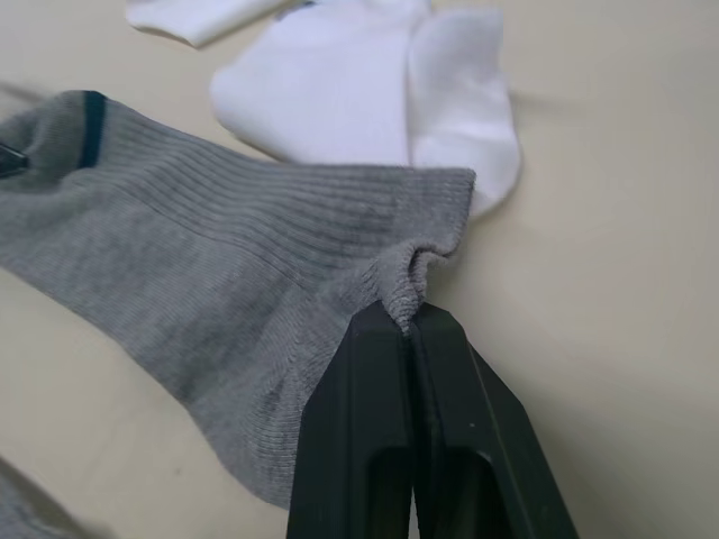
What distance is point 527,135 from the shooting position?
15.4 centimetres

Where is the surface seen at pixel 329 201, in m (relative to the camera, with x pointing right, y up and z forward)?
(-0.008, 0.018, 0.125)

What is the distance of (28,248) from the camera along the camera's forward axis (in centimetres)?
15.4

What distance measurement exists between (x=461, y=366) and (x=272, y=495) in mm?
57

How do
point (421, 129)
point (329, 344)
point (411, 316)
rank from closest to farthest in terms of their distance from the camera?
1. point (411, 316)
2. point (329, 344)
3. point (421, 129)

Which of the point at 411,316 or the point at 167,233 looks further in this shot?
the point at 167,233

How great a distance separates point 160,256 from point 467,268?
0.317ft

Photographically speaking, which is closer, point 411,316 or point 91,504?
point 411,316

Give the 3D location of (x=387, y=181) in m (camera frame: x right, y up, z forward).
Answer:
(0.008, 0.024, 0.123)

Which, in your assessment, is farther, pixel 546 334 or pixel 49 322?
pixel 49 322

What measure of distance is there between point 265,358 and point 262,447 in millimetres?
22

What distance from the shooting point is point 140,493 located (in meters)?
0.109

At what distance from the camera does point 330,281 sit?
11.7 centimetres

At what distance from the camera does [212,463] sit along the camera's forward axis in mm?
110

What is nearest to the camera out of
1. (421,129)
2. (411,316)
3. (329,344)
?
(411,316)

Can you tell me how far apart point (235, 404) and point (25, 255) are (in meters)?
0.105

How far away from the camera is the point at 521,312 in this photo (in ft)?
0.377

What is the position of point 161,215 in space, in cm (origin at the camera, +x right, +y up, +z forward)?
(-6.8, 1.8, 15.1)

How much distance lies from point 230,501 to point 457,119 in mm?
124

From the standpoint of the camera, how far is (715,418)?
0.319ft

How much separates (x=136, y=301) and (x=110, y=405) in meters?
0.031

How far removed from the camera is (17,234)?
0.157 m

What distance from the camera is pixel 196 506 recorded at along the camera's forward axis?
10.5 centimetres
